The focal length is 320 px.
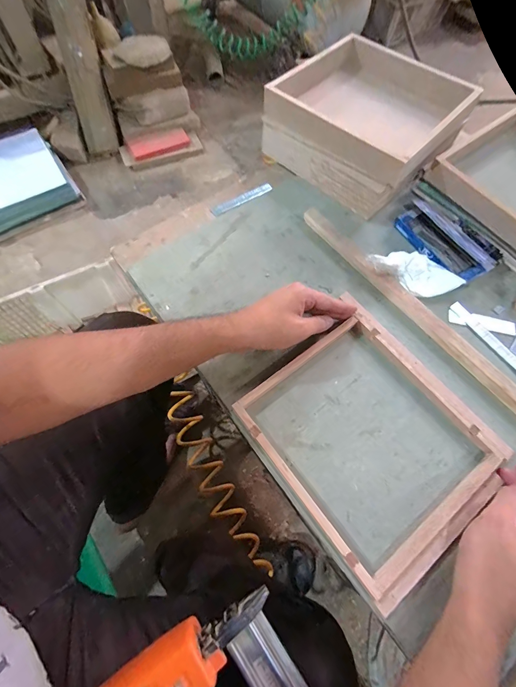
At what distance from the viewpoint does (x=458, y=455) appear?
33.2 cm

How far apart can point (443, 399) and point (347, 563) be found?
7.55 inches

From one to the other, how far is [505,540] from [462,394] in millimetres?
153

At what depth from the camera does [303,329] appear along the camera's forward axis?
0.327 metres

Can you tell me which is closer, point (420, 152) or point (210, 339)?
point (210, 339)

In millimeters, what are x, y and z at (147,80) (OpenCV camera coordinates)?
(-388, -925, 1129)

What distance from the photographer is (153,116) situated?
1177 millimetres

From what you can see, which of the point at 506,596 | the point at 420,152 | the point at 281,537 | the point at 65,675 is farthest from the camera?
the point at 281,537

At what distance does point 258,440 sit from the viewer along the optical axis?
0.323 metres

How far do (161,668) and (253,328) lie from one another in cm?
28.8

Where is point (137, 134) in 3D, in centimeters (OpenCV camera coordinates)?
(-44.9, -77.8, 119.5)

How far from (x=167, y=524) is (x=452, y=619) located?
2.051 ft

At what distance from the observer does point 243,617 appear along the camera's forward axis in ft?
0.929

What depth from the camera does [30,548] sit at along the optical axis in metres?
0.349

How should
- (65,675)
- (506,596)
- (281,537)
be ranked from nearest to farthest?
1. (506,596)
2. (65,675)
3. (281,537)

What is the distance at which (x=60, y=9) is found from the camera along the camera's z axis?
1035 millimetres

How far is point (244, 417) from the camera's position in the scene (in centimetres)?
33.0

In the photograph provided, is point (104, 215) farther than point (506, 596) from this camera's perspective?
Yes

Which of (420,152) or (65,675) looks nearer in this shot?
(65,675)

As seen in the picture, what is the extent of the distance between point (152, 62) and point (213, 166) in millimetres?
359

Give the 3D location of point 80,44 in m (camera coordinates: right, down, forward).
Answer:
(-0.568, -0.959, 1.028)

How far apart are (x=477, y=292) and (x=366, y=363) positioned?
18.9 centimetres

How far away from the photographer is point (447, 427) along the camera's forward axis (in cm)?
34.5
